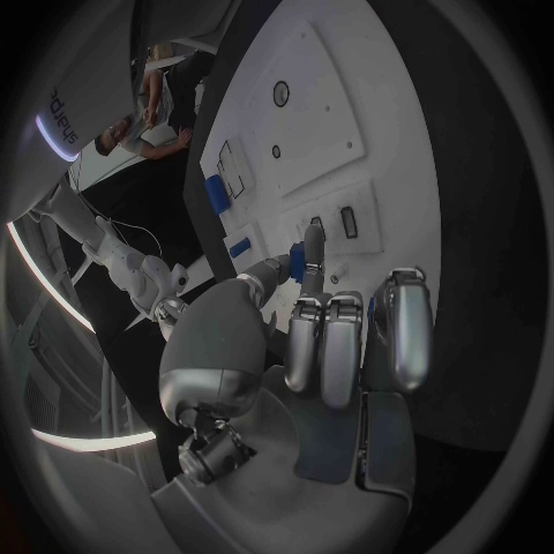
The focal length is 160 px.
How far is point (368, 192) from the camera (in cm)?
10.2
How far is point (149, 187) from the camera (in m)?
1.019
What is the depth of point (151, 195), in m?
1.062
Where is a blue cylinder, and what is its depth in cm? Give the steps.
Position in the image: (216, 191)
Edge pixels: (211, 177), (224, 211)
Size in the image = sqrt((224 - 211)^2 + (211 - 177)^2) = 36 px
Actual size: about 5.7 cm
Depth = focal length * actual size / size in the image = 160 * 5.7 / 36 = 25.3 cm
